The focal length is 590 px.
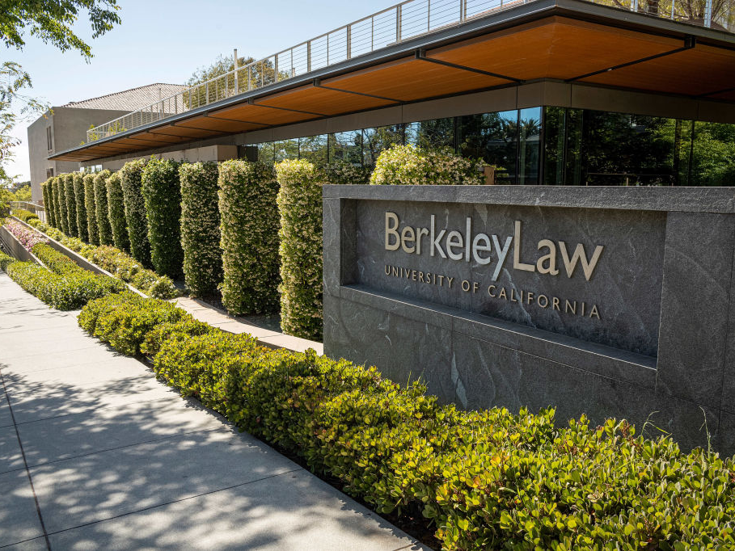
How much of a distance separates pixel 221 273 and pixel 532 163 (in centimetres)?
835

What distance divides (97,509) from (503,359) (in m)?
3.29

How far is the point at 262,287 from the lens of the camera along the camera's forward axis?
41.8ft

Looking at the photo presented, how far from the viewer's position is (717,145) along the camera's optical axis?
13.5m

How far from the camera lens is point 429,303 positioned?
5921 millimetres

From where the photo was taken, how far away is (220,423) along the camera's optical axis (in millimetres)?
5946

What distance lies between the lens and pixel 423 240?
6034mm

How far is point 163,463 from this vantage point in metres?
4.93

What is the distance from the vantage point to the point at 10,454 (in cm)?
518

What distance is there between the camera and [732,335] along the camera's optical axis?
3.40m

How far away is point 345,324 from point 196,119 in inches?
468

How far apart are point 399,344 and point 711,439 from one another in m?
3.18

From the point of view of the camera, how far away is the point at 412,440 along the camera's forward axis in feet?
13.3

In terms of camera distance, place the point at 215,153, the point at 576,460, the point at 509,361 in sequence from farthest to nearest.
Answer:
the point at 215,153, the point at 509,361, the point at 576,460

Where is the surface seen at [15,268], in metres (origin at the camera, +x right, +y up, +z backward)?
(-13.97, 0.27, -23.21)

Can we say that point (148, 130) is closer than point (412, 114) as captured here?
No

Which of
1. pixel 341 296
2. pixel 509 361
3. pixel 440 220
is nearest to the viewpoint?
pixel 509 361

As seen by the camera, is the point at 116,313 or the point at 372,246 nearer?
the point at 372,246

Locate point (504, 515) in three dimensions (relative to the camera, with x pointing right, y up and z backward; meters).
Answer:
(0.67, -1.18, -2.89)

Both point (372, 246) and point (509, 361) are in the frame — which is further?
point (372, 246)

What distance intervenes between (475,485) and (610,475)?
2.26 ft

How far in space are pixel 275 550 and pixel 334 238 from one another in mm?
4096

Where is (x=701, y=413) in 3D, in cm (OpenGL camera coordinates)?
(203, -84, -358)
